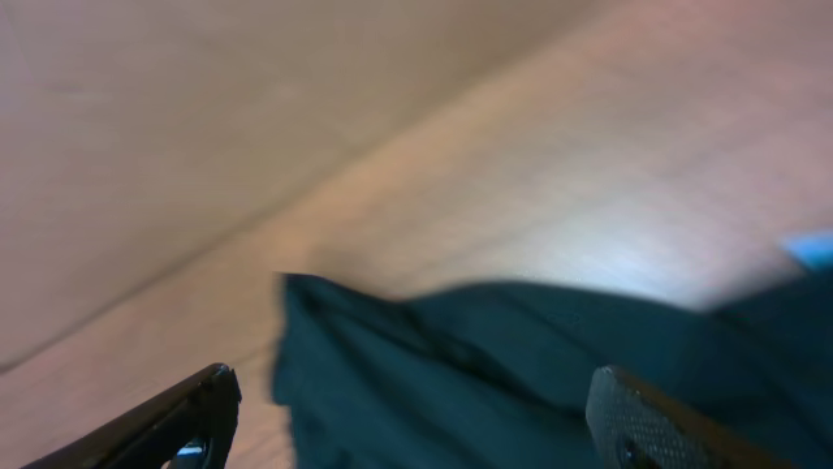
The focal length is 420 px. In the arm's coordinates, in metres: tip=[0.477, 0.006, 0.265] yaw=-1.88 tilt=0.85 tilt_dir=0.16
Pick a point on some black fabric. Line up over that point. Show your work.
Black fabric: at (435, 382)
Where the gripper would land: (574, 374)
Offset right in the image: about -0.102 m
Offset up in the image: about -0.007 m
Image right, in the arm's axes = (cos(yaw), sin(yaw)) = (cos(-1.88), sin(-1.88)) = (-0.304, -0.953)
Image up, in the arm's axes = (-sin(yaw), cos(yaw)) = (0.953, -0.304)
Move = offset right * image right + offset up * image up = -0.102 * (-0.304, -0.953) + (-0.007) * (0.953, -0.304) = (0.024, 0.099) m
Goal = tip + move = (0.477, 0.006) + (0.024, 0.099) = (0.501, 0.105) m
Length of the move = sqrt(0.024^2 + 0.099^2) = 0.102 m
Already lined up (within 0.02 m)? 0.102 >= 0.02, so no
